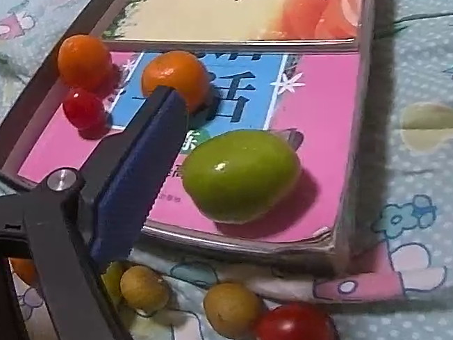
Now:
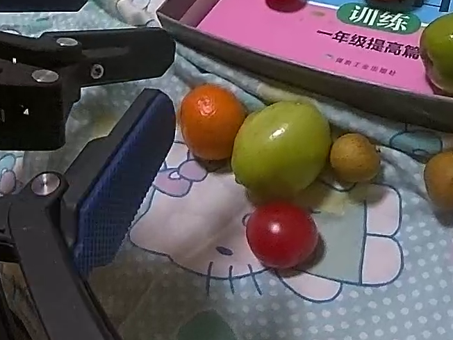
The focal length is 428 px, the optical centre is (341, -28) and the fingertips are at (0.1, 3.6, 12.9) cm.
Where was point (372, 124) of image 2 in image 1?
[152, 257]
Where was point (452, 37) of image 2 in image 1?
[214, 166]
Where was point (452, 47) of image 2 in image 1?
[204, 183]
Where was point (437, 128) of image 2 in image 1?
[213, 258]
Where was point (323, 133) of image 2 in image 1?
[110, 267]
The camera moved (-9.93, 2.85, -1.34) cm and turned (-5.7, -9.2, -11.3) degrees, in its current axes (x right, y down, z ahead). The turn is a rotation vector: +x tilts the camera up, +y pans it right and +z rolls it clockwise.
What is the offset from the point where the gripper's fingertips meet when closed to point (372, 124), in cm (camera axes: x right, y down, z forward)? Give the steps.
Same point in image 1: (152, 257)
Lens distortion: too large to triangulate
Depth by eye ~ 19.3 cm
Right of the camera ~ 1.5 cm
Down from the camera ~ 7.1 cm
From the fingertips = (right, down, depth) - fingertips = (1.5, 7.1, 19.3) - (0.1, 3.6, 12.9) = (1.4, 3.5, 6.4) cm
Between the fingers? no
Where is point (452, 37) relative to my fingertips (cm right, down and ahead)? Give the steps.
Same point in image 1: (214, 166)
Lens distortion: too large to triangulate
Depth by eye ~ 19.4 cm
Right of the camera ~ 5.2 cm
Down from the camera ~ 3.0 cm
From the fingertips = (right, down, depth) - fingertips = (5.2, 3.0, 19.4) - (0.1, 3.6, 12.9) = (5.1, -0.6, 6.5) cm
Between the fingers? no
